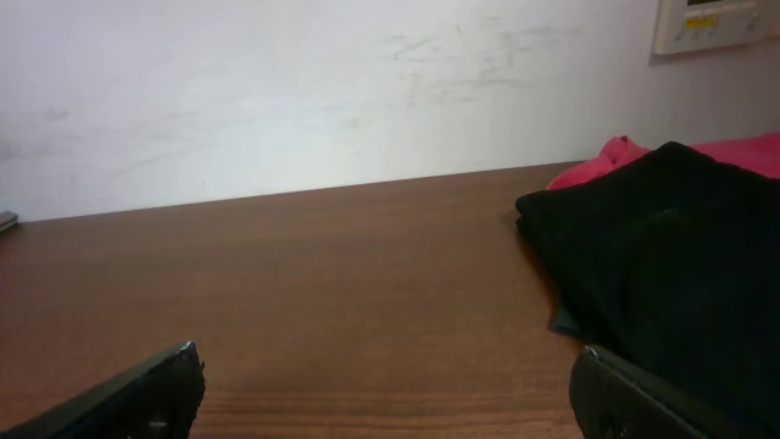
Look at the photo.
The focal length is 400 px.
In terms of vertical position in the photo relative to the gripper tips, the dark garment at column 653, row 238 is further up.
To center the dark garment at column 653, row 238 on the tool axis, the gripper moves 24.0 cm to the right and 9.2 cm down.
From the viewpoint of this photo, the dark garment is 35.4 cm away.
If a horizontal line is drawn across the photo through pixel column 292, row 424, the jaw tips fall above it.
